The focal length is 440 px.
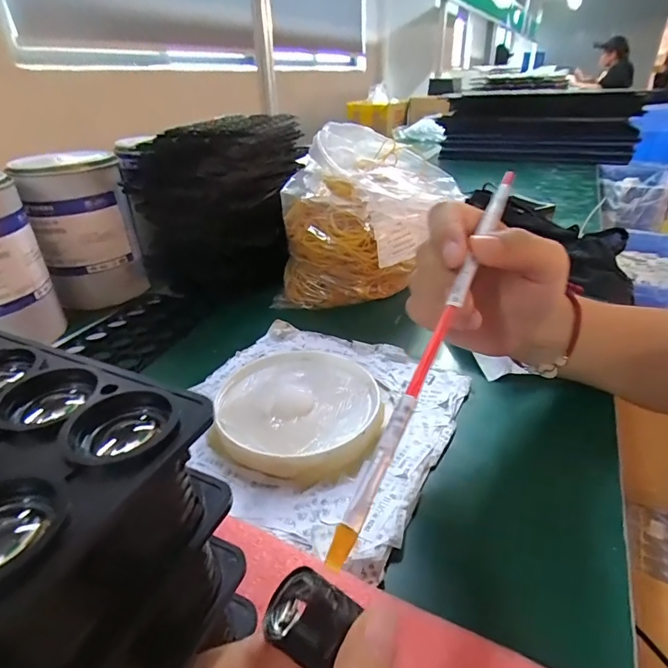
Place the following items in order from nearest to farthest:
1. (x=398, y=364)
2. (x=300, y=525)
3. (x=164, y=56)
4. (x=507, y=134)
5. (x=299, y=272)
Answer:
(x=300, y=525)
(x=398, y=364)
(x=299, y=272)
(x=507, y=134)
(x=164, y=56)

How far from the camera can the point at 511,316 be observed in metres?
0.25

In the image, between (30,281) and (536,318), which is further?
(30,281)

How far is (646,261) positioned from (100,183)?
1587 mm

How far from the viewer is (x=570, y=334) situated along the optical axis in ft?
0.92

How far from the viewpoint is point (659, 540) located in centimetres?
74.2

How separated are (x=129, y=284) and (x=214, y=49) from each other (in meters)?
1.90

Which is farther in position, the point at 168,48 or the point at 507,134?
the point at 168,48

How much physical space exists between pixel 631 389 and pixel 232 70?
7.420ft

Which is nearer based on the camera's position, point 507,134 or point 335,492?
point 335,492

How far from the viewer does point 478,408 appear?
33.7 cm

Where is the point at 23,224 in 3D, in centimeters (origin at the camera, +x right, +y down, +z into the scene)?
(-27.8, -9.8, 39.1)

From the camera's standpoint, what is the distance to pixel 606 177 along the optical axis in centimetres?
215.0

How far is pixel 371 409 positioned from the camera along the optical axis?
31.6cm

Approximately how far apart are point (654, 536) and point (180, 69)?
2413 mm

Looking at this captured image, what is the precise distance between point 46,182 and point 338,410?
1.210 ft

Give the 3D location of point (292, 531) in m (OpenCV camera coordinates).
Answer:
(-0.023, 0.111, 0.245)

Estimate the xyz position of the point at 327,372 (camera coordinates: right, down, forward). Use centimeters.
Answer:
(-0.6, 3.1, 35.7)

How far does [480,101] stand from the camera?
120.4cm

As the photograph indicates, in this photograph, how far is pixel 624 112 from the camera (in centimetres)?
111.0

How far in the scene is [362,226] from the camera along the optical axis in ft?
1.42

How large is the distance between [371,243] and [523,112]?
98.5 centimetres

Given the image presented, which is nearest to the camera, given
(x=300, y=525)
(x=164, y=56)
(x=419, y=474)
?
(x=300, y=525)
